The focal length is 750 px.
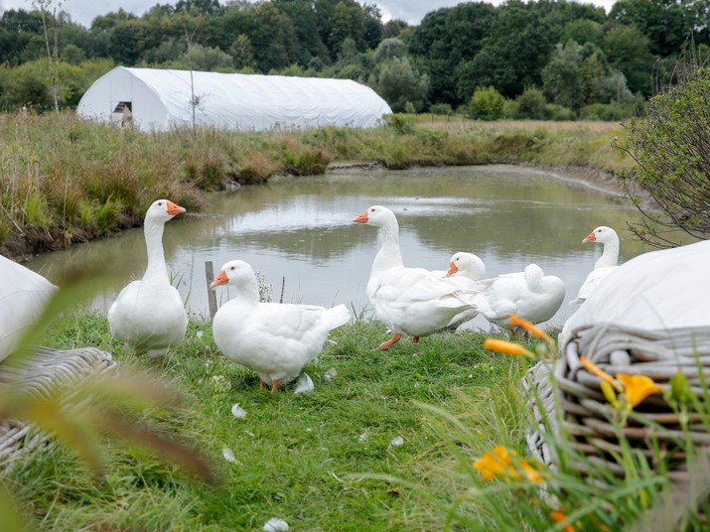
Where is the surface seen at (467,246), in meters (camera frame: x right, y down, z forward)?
(1.63, -0.28, 10.82)

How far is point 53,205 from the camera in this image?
416 inches

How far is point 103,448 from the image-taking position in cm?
259

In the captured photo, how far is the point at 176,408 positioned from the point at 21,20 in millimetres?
441

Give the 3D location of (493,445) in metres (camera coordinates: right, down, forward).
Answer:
(0.55, 0.71, 2.94)

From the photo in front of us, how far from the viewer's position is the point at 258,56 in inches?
2436

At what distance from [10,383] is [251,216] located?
13549 mm

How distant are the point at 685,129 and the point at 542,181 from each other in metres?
16.4

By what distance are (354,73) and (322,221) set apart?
3914 cm

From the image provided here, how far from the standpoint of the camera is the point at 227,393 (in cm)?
442

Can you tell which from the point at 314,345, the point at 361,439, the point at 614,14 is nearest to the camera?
the point at 361,439

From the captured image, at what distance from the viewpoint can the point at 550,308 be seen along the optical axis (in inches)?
226

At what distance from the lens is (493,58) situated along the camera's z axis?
50552mm

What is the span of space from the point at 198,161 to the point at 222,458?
14.8 m

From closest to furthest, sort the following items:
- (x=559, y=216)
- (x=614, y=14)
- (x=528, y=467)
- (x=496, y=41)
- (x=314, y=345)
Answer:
(x=528, y=467) < (x=314, y=345) < (x=559, y=216) < (x=496, y=41) < (x=614, y=14)

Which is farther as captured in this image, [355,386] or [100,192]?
[100,192]

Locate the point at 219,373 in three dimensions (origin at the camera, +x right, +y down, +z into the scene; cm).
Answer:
(-85, 68, 470)

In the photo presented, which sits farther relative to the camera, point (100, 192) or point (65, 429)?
point (100, 192)

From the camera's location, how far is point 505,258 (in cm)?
988

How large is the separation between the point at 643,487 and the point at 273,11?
222 feet

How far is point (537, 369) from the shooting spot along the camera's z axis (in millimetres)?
3207

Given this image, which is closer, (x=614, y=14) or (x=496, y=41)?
(x=496, y=41)

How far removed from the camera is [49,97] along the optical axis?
2968 centimetres
